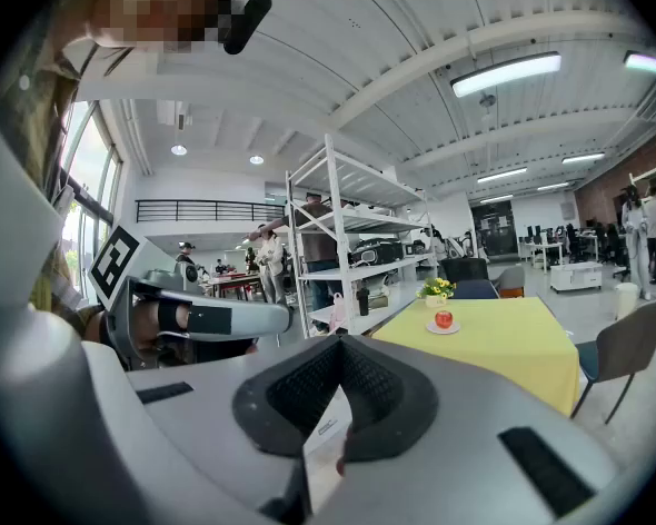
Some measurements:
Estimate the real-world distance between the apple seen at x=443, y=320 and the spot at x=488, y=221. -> ~6.18m.
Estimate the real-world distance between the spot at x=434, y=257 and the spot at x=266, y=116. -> ~2.90m.
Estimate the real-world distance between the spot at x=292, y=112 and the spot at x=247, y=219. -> ~5.48m.
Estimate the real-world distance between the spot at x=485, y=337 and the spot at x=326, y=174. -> ~1.50m.
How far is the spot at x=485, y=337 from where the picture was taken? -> ~0.47m.
